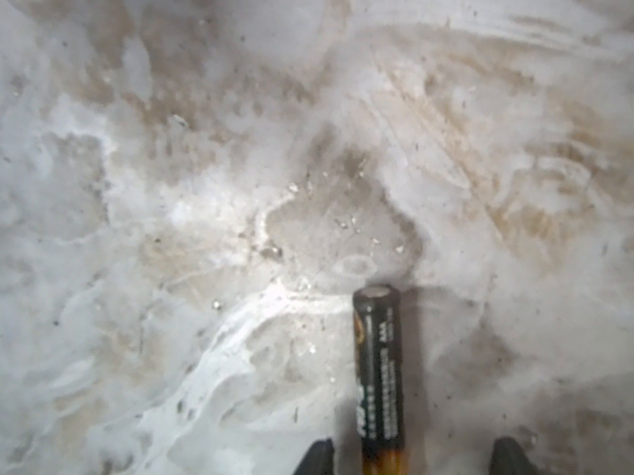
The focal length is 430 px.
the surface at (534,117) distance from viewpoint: 8 cm
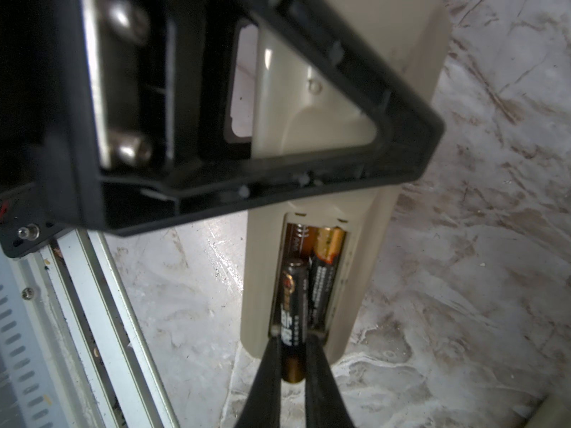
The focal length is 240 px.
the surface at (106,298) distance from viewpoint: 22 cm
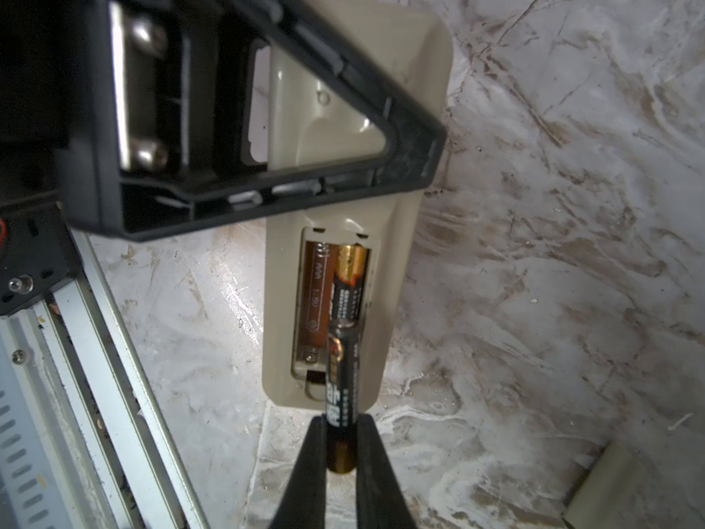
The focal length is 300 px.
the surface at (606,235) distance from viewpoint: 20 cm
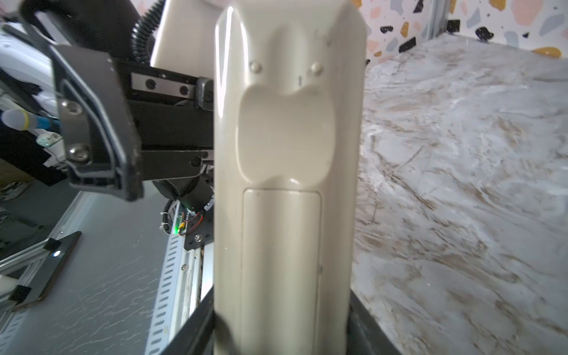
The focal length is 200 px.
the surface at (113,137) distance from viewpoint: 6 cm
